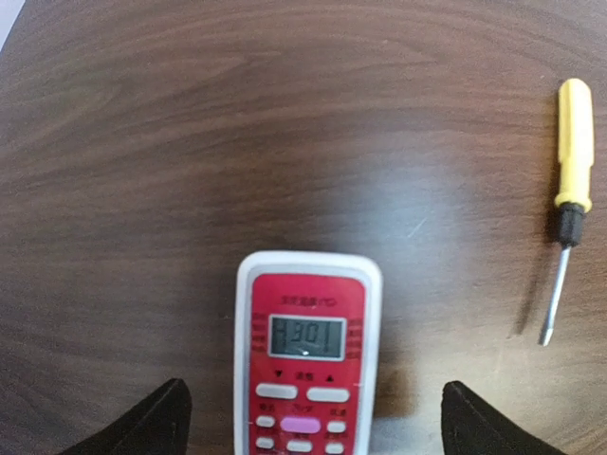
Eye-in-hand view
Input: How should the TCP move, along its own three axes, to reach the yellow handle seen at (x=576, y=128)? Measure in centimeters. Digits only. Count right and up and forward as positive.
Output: [+13.4, +8.9, +6.9]
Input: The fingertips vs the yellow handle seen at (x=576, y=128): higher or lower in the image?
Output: lower
